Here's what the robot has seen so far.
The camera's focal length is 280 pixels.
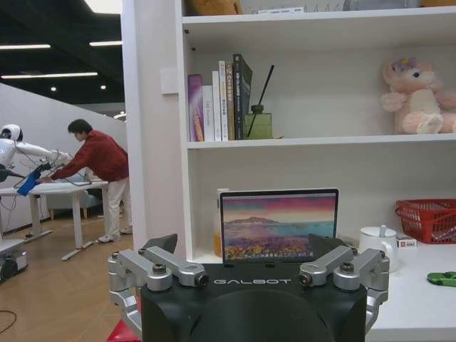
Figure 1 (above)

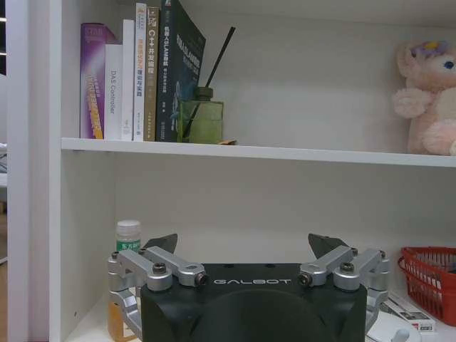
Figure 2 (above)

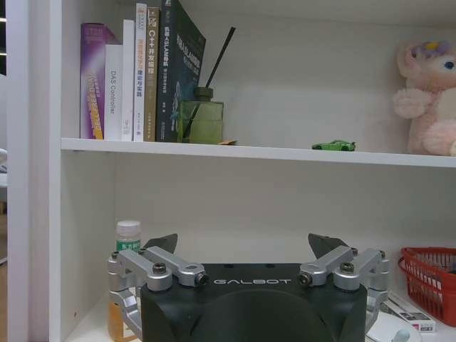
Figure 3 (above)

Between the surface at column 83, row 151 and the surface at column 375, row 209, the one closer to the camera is the surface at column 83, row 151.
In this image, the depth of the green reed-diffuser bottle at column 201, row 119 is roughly 0.558 meters.
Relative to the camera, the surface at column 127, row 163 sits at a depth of 0.682 meters.
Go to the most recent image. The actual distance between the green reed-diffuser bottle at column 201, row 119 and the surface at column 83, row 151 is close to 0.228 meters.
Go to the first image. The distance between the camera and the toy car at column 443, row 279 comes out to 0.615 meters.
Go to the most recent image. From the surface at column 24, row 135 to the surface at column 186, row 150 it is 0.485 meters.
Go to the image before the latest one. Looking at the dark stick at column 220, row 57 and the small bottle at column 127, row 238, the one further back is the dark stick.
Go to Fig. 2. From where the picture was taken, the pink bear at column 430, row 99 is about 0.597 meters away.
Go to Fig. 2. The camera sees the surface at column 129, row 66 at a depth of 0.486 meters.
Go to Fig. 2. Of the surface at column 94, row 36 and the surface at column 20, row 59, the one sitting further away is the surface at column 20, row 59.
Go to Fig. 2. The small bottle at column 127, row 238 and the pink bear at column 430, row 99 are 0.674 meters apart.
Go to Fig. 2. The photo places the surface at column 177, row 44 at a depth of 0.514 meters.
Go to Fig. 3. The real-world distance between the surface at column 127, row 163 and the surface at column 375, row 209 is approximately 0.634 meters.
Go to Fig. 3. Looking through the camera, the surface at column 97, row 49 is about 0.487 meters away.
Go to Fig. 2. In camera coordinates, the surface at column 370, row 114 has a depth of 0.697 meters.
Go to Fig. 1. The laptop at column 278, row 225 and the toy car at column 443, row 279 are 0.377 meters apart.
